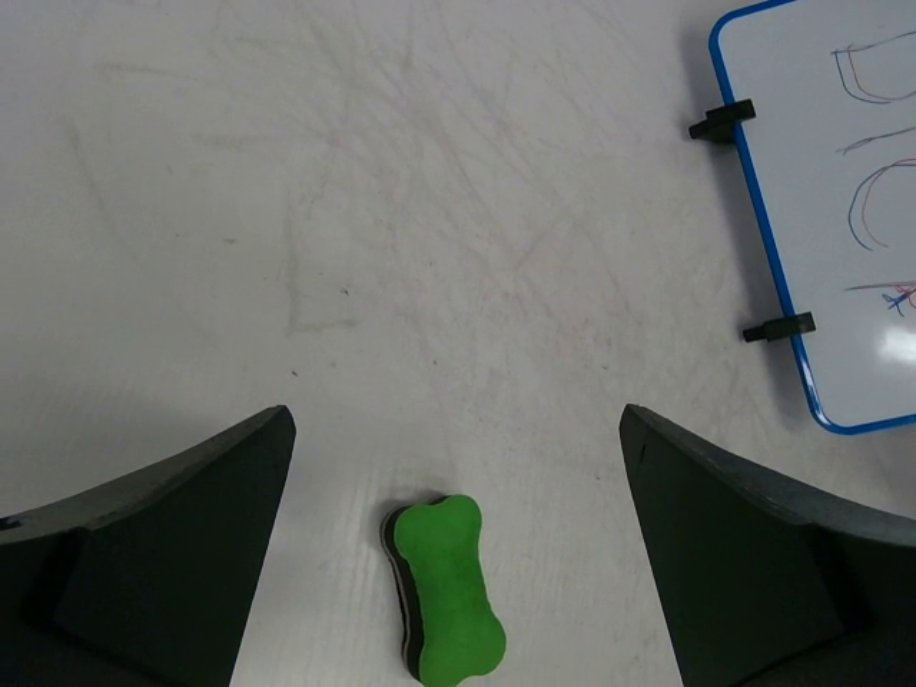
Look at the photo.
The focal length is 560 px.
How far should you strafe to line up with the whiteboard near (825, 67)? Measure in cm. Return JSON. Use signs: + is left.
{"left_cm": -23.5}

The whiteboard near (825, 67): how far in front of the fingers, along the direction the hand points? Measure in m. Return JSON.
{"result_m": 0.286}

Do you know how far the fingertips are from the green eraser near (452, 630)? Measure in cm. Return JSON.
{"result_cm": 11.5}

